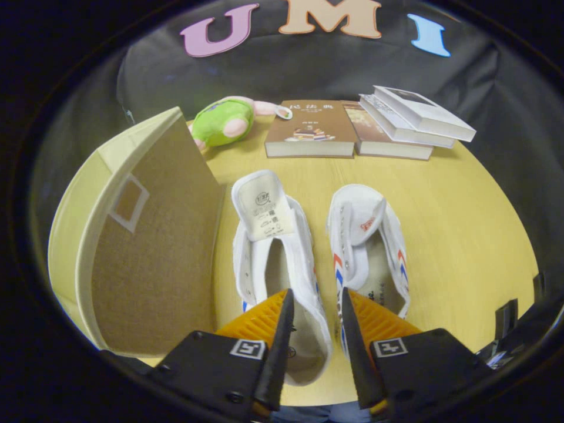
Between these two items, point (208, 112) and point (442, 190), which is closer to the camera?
point (442, 190)

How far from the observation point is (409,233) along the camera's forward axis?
0.224 meters

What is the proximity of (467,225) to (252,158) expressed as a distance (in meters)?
0.421

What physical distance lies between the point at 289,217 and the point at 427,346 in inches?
6.29

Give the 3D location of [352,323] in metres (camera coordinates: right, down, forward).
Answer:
(0.037, 0.074, 0.088)

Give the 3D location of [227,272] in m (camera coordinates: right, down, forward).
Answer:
(-0.071, 0.085, 0.225)

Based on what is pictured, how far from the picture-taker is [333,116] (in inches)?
15.36

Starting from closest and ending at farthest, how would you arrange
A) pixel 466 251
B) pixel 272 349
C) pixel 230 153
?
1. pixel 272 349
2. pixel 466 251
3. pixel 230 153

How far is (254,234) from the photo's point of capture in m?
0.185

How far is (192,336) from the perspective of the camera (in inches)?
2.70

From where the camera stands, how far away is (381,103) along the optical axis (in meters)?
0.374

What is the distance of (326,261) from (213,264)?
0.145 meters

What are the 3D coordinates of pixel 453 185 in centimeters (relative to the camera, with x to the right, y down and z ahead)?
(33.4, -6.7, 26.7)

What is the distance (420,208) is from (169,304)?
356 mm

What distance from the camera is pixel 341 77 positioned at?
0.515 m

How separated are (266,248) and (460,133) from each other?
1.485 feet

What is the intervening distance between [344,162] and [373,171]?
0.058 m

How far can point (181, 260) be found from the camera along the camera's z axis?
0.548 feet

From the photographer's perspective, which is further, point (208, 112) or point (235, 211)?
point (208, 112)

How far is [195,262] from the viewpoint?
0.194 m

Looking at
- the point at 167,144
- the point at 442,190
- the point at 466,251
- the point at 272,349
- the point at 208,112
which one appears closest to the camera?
the point at 272,349

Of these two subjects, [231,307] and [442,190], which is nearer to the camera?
[231,307]

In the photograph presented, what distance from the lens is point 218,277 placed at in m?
0.221
